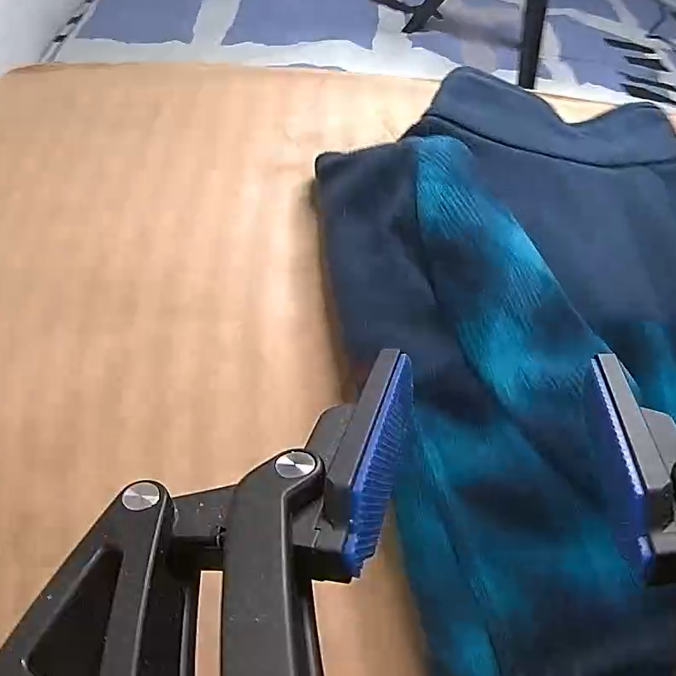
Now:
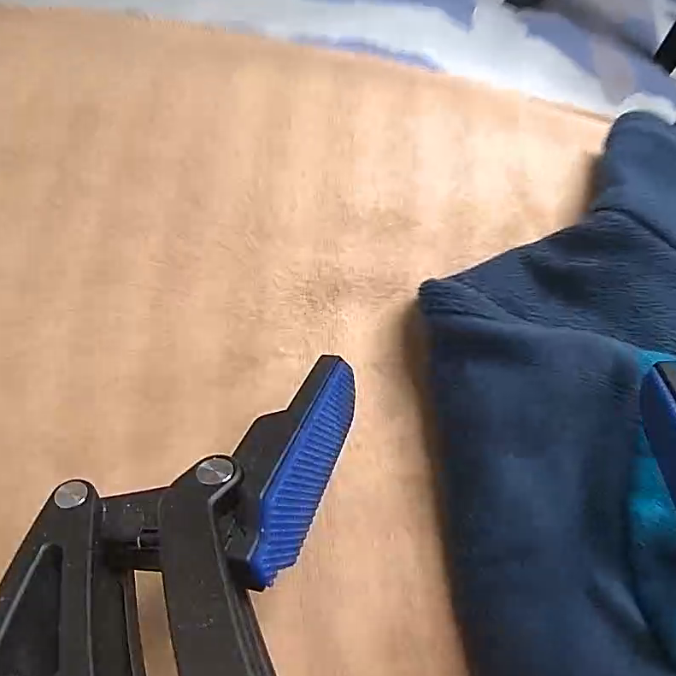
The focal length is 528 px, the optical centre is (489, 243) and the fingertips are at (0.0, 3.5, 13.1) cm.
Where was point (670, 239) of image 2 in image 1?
[470, 129]
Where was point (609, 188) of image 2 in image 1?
[431, 107]
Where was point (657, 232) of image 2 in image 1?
[461, 125]
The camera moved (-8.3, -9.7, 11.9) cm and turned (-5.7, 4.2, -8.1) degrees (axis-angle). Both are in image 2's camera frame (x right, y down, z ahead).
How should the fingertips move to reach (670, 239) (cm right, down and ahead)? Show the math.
Match in image 1: (470, 129)
Lens distortion: small
Corrected for the turn = (470, 129) rotated by (5.7, -4.2, 8.1) degrees = (451, 68)
Parallax in x = 451 - 670 = -219 px
Pixels from centre = 451 - 489 = -38 px
Depth = (focal length × move right - pixels from centre × move ahead) / parallax = (528 × (-8.3) - (-38) × 11.9) / (-219) = (-4382.4 - (-452.2)) / (-219) = -3930.2 / (-219) = 17.9 cm
Right of the camera ≈ 6.4 cm
Down from the camera ≈ -0.1 cm
From the fingertips = (right, down, depth) - fingertips = (6.4, -0.1, 17.9) - (0.0, 3.5, 13.1) = (6.4, -3.6, 4.8) cm
Between the fingers? no
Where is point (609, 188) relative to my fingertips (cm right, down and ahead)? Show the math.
Match in image 1: (431, 107)
Lens distortion: small
Corrected for the turn = (431, 107) rotated by (5.7, -4.2, 8.1) degrees = (414, 38)
Parallax in x = 414 - 609 = -195 px
Pixels from centre = 414 - 489 = -75 px
Depth = (focal length × move right - pixels from centre × move ahead) / parallax = (528 × (-8.3) - (-75) × 11.9) / (-195) = (-4382.4 - (-892.5)) / (-195) = -3489.9 / (-195) = 17.9 cm
Right of the camera = (x - centre x) × depth / focal length = (609 - 489) × 17.9 / 528 = 4.1 cm
Down from the camera = (y - centre y) × depth / focal length = (188 - 243) × 17.9 / 528 = -1.9 cm
From the fingertips = (right, down, depth) - fingertips = (4.1, -1.9, 17.9) - (0.0, 3.5, 13.1) = (4.1, -5.4, 4.8) cm
Between the fingers? no
